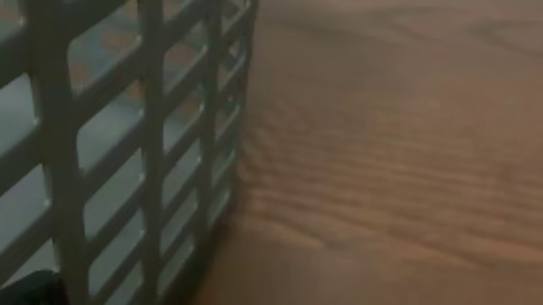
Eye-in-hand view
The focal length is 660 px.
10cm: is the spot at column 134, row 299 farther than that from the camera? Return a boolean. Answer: True
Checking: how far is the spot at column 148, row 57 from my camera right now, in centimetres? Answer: 17.7cm.
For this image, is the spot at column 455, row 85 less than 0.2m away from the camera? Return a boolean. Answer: False
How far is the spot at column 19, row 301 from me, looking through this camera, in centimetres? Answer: 9.6cm.
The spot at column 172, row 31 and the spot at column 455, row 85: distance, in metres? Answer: 0.297m.
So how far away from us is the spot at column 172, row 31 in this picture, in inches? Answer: 7.3in.
